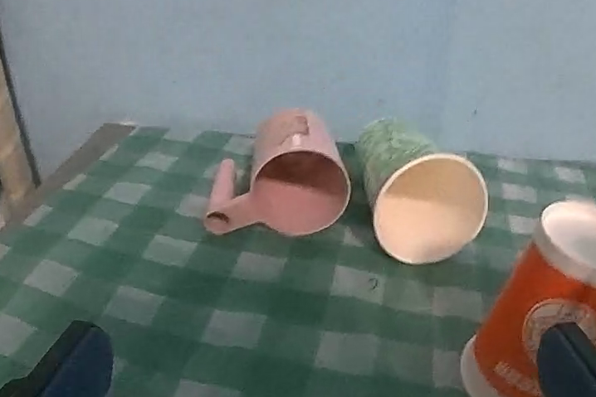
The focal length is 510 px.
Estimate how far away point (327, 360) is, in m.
0.287
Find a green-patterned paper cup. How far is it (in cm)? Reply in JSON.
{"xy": [424, 194], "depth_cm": 39.2}
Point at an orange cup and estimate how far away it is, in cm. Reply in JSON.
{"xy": [576, 273], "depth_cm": 20.9}
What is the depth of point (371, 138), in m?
0.425
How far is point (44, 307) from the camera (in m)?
0.299
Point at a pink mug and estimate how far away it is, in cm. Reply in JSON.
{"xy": [300, 186], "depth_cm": 41.1}
